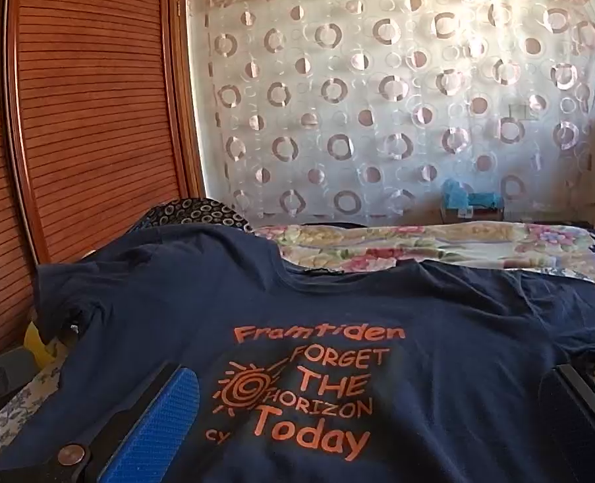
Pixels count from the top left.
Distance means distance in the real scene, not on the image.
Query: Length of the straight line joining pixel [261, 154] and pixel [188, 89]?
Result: 0.6 meters
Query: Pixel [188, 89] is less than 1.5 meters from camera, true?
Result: No
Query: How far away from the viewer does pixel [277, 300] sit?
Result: 0.5 meters
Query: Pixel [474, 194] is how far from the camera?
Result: 1.9 meters
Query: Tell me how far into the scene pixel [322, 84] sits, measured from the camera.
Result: 2.0 meters
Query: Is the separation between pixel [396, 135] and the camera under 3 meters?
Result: Yes
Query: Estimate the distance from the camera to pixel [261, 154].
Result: 2.3 meters
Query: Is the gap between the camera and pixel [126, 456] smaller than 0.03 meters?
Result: No
